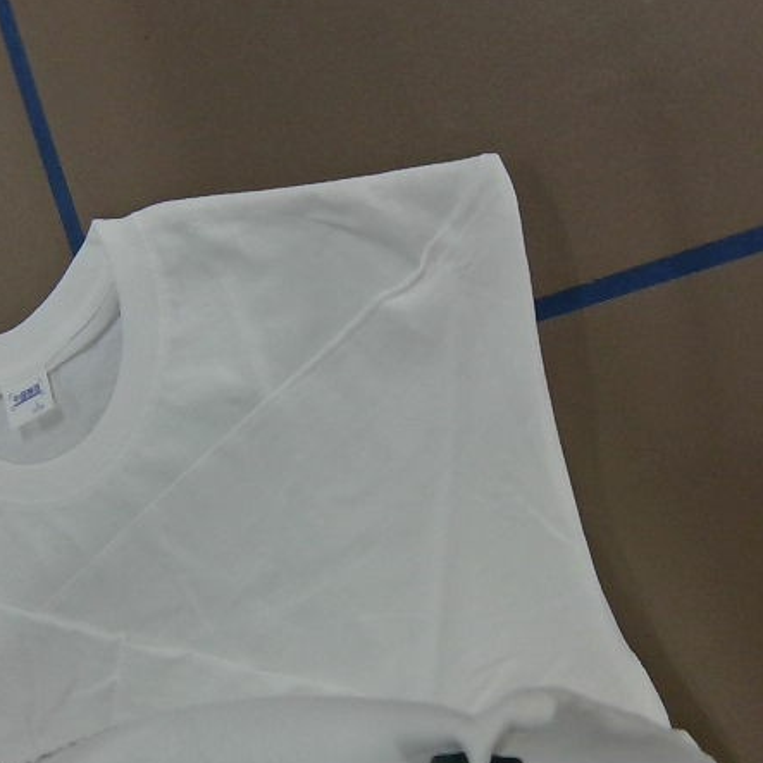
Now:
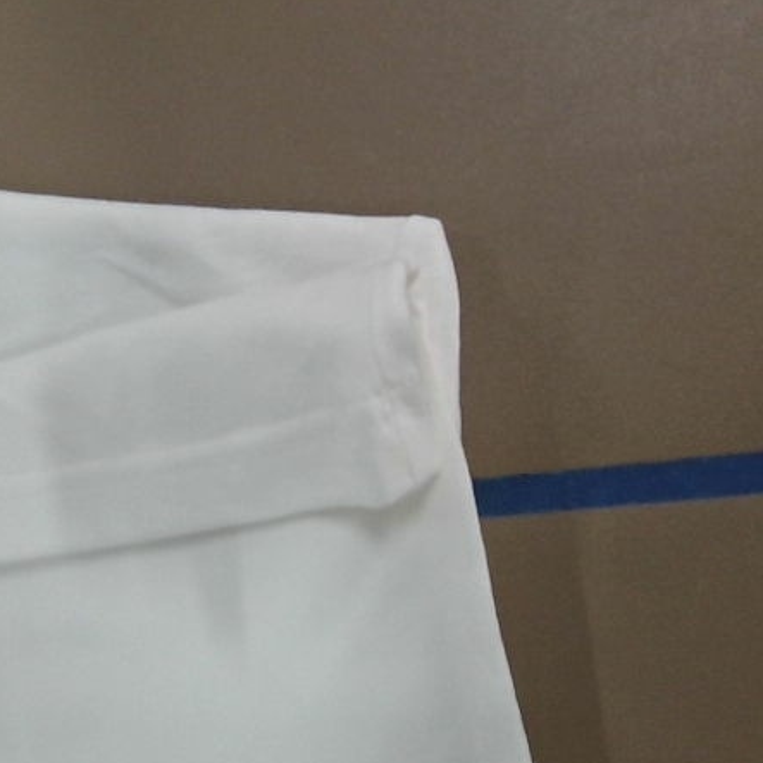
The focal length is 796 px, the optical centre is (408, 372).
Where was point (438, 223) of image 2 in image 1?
[497, 155]
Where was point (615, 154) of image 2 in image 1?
[590, 94]
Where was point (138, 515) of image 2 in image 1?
[364, 355]
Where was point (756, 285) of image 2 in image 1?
[683, 151]
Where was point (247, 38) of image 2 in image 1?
[368, 74]
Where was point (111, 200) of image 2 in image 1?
[309, 184]
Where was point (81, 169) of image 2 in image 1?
[289, 170]
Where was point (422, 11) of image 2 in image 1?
[465, 36]
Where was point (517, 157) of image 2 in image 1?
[535, 108]
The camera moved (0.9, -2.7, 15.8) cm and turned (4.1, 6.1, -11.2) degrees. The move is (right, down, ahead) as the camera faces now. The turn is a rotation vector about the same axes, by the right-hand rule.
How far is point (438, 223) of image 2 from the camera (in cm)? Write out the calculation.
Same point in image 1: (497, 155)
Lens distortion: small
With the camera's turn undone = (497, 155) rotated by (-4.1, -6.1, 11.2) degrees = (446, 229)
Shift in x = 446 - 438 = 8 px, too small to triangulate
Depth ~ 19.6 cm
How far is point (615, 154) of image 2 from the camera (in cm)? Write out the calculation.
Same point in image 1: (590, 94)
Lens distortion: small
With the camera's turn undone = (590, 94) rotated by (-4.1, -6.1, 11.2) degrees = (543, 192)
Shift in x = 543 - 615 = -72 px
Pixels from centre = 543 - 408 = 135 px
Depth = (focal length * move right - pixels from centre * move ahead) / shift = (796 * 0.9 - 135 * 15.8) / (-72) = (716.4 - 2133) / (-72) = -1416.6 / (-72) = 19.7 cm
